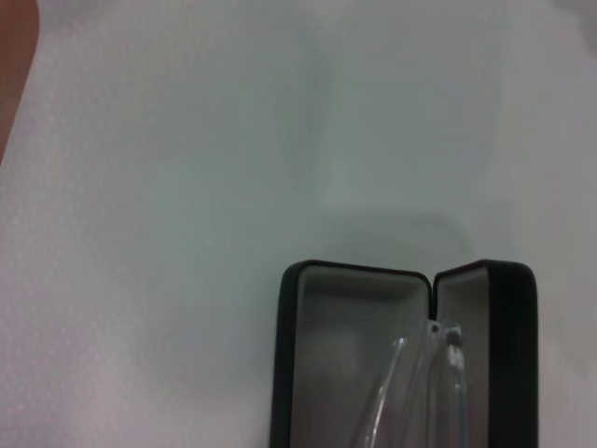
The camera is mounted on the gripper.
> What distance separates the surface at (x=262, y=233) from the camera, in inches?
9.8 inches
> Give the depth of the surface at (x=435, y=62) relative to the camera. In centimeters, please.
29.2 centimeters
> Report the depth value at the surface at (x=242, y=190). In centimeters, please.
24.8 centimeters
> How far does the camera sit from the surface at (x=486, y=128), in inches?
11.8 inches
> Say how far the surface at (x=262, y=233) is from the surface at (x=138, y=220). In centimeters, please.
5.3 centimeters
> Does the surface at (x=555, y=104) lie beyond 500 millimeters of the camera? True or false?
False
